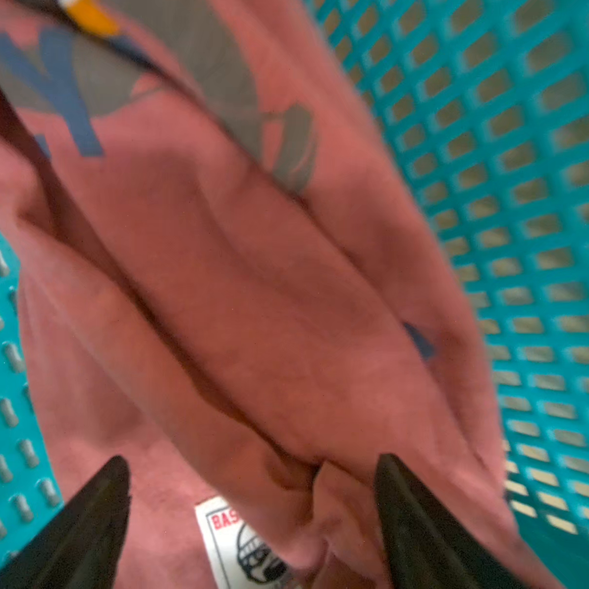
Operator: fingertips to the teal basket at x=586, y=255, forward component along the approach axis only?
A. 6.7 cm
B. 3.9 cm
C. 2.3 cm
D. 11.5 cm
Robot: C. 2.3 cm
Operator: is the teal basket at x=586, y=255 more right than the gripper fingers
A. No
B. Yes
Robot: B. Yes
